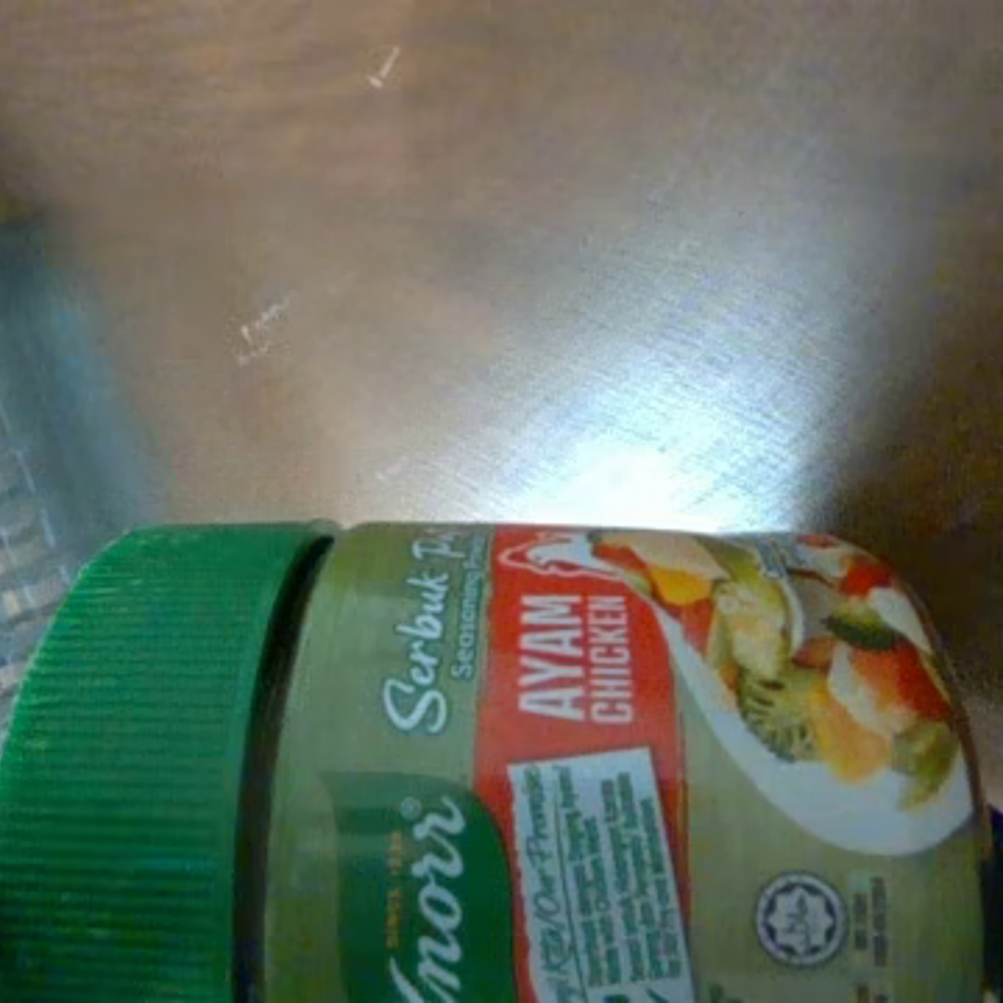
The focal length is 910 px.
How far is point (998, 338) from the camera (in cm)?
8.9
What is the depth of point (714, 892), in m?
0.06
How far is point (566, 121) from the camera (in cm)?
13.0
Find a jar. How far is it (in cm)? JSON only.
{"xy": [541, 764], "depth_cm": 6.8}
